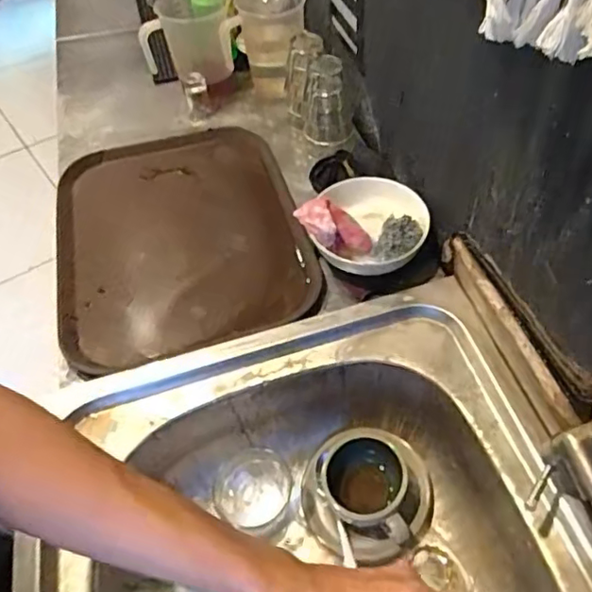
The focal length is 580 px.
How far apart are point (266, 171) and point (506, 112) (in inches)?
14.23

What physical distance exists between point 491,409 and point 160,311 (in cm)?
39.6

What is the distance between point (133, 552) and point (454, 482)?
1.294ft

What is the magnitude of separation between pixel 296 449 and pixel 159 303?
0.243 meters

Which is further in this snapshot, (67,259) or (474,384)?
(67,259)

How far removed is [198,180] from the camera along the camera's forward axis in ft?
2.809

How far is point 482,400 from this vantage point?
601mm

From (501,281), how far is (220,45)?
2.033ft

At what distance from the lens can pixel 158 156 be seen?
0.898m

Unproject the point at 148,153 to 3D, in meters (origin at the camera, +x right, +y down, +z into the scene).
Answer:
(-0.223, -0.223, 0.903)

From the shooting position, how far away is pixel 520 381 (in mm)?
575

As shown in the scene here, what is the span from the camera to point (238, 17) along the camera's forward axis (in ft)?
2.923

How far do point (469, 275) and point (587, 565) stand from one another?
284 millimetres

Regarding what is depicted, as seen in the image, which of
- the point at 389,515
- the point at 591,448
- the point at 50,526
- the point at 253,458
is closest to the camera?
the point at 50,526

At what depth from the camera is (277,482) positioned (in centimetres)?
67.7

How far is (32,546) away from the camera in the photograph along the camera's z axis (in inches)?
21.28

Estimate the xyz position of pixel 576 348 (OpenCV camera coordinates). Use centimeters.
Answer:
(24.5, 4.6, 48.5)

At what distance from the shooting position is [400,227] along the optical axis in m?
0.686

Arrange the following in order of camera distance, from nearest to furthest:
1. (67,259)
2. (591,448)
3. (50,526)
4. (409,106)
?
(50,526)
(591,448)
(67,259)
(409,106)

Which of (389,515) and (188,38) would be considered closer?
(389,515)

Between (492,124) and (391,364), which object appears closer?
(391,364)

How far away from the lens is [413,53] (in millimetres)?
763

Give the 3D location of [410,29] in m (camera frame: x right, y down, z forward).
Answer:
(0.153, -0.356, 0.725)
